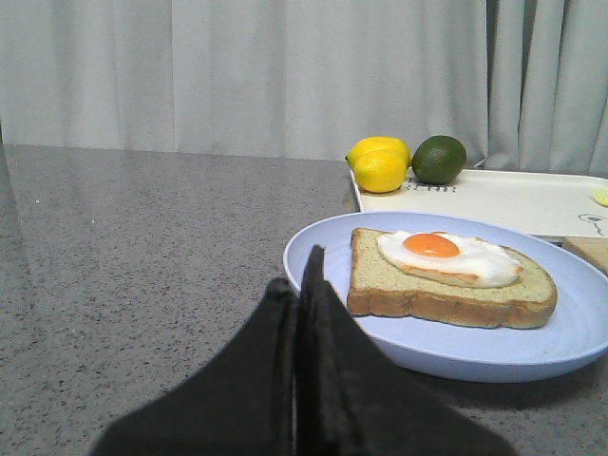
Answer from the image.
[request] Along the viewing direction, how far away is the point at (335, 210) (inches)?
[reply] Approximately 21.0 in.
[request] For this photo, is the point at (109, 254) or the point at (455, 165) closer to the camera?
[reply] The point at (109, 254).
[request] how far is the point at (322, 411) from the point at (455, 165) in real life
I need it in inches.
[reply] Approximately 23.6 in.
